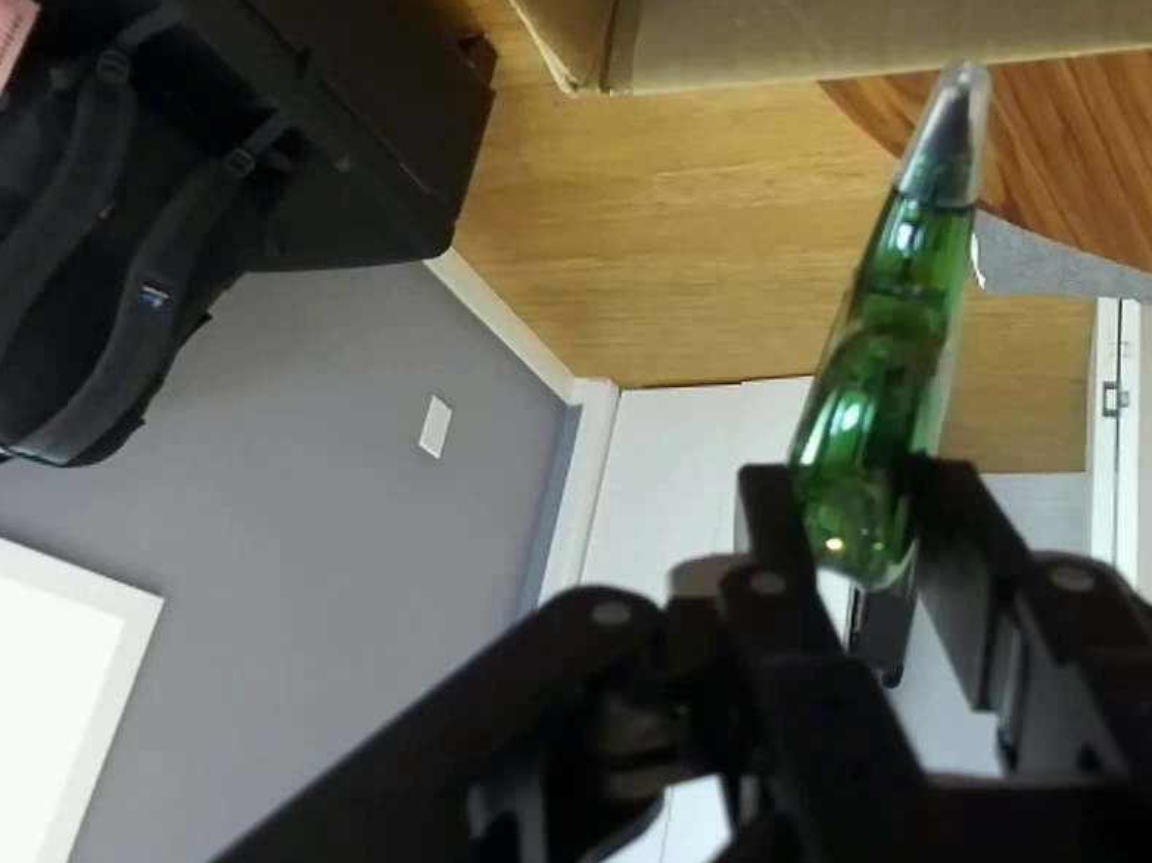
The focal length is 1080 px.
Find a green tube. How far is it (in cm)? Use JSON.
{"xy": [869, 426], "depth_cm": 16.5}
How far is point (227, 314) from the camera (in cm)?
201.0
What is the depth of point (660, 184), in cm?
215.6
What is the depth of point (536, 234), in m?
2.433
